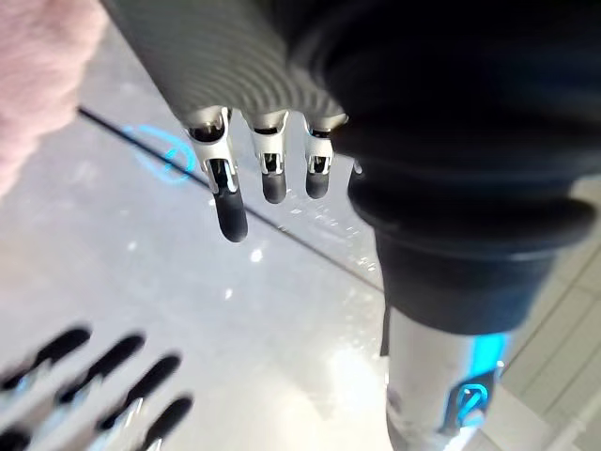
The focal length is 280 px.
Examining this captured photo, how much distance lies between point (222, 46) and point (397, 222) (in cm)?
5.6

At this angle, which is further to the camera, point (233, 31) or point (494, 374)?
point (494, 374)

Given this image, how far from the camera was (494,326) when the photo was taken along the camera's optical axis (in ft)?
0.234

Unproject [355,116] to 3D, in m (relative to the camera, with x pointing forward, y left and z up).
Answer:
(0.063, -0.011, 0.026)

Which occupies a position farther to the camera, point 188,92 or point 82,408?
point 82,408

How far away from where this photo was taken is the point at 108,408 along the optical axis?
30.0 cm

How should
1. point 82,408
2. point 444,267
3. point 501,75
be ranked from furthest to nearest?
point 82,408 → point 444,267 → point 501,75

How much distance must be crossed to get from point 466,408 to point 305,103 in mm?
118

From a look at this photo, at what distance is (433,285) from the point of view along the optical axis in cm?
7.1

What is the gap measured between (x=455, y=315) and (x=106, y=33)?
0.209 meters

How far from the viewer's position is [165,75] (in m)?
0.081

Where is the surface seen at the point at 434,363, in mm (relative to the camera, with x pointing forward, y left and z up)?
(92, -41, -41)

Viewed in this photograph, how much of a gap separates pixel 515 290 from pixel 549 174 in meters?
0.029

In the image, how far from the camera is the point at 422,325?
0.084 metres

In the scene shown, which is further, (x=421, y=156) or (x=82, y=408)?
(x=82, y=408)

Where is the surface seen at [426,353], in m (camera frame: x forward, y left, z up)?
(0.091, -0.038, -0.038)

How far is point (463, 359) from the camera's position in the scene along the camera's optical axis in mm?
86

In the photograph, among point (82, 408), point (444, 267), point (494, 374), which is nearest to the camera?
point (444, 267)

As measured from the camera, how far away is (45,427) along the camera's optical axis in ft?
0.884

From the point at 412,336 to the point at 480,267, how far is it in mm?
37

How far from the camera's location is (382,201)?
0.216ft

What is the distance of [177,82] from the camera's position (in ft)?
0.268

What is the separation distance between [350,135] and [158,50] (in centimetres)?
5.4
